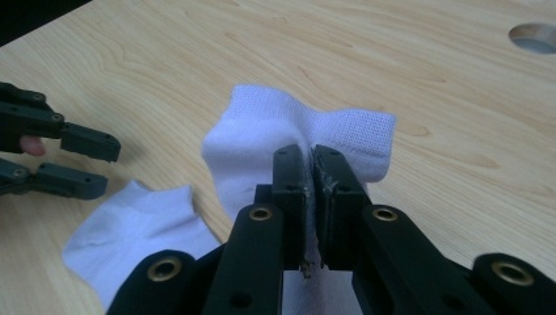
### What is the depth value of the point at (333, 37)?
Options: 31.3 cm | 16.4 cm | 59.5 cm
31.3 cm

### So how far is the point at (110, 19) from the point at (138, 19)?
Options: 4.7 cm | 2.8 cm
4.7 cm

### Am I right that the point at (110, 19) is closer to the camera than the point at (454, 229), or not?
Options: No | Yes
No

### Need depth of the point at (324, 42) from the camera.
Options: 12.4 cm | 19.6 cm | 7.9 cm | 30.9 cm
30.9 cm

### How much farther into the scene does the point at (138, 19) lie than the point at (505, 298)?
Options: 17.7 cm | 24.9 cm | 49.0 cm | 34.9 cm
34.9 cm

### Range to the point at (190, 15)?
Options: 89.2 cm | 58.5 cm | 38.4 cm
38.4 cm

